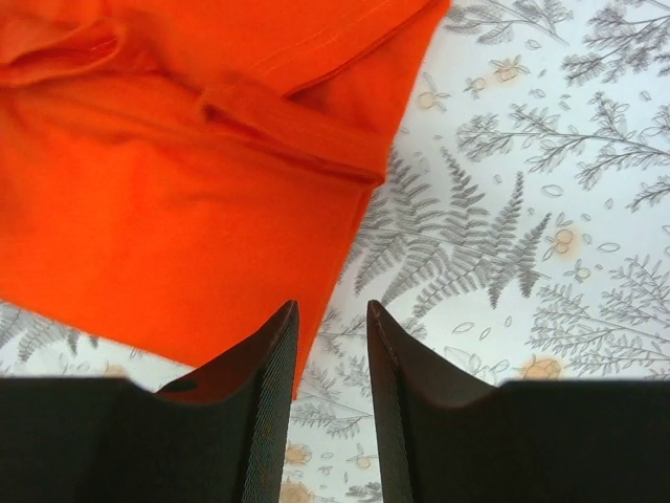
| the orange cloth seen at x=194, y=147 side relative to gripper (left/right) | left |
| the orange cloth forward separation from the fingertips along the gripper's axis | 11.2 cm |
